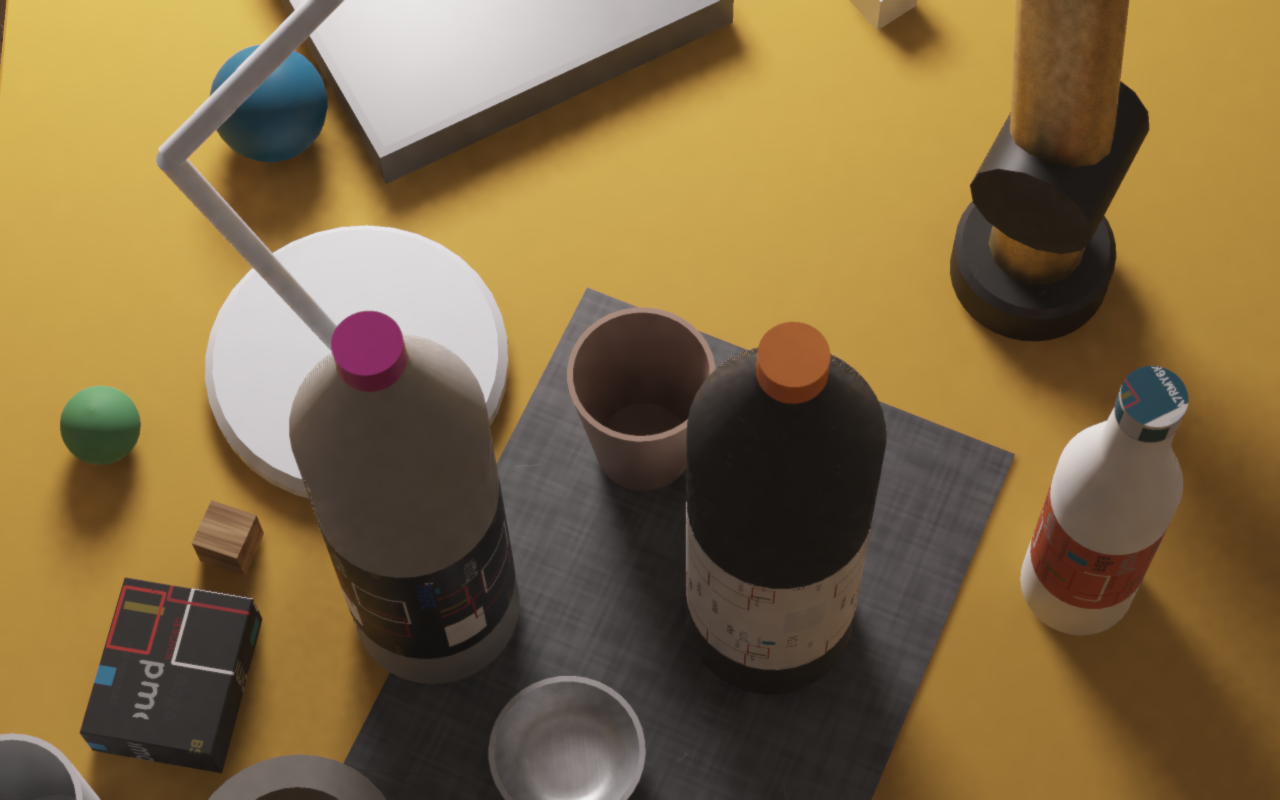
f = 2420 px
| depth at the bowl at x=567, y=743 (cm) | 124 |
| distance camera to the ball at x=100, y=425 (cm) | 128 |
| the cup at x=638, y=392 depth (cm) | 131 |
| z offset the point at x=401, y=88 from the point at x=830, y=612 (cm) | 25 |
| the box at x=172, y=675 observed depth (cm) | 123 |
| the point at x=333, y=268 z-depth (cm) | 135 |
